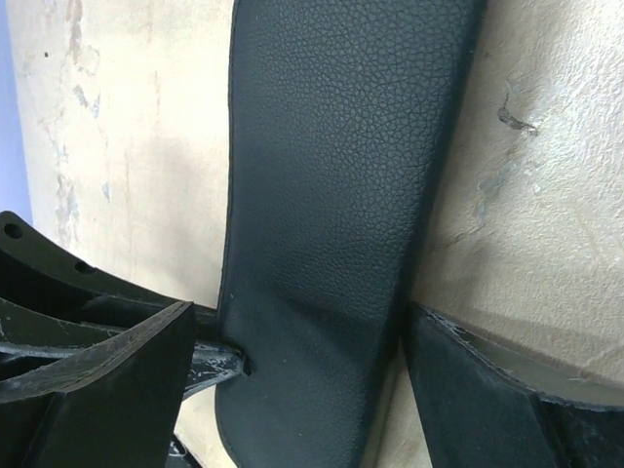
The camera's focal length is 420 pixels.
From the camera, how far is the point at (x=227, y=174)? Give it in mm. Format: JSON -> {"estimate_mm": 225}
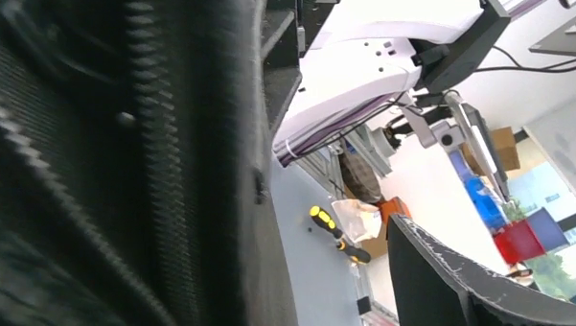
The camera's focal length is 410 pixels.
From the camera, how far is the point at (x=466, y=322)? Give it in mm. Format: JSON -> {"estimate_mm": 71}
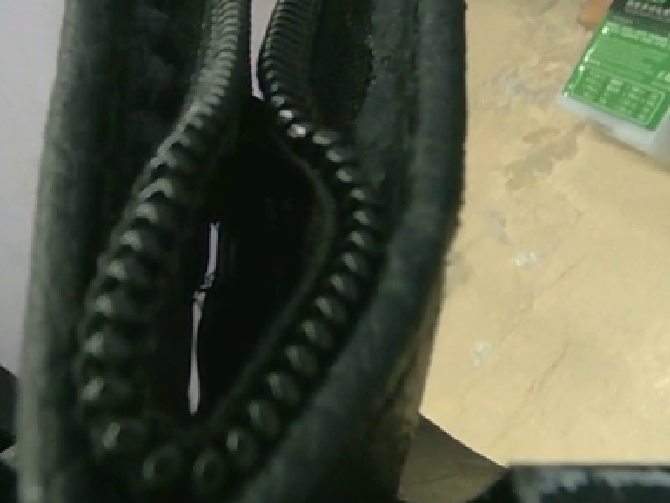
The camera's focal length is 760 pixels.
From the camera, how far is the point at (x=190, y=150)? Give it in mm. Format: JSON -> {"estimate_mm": 69}
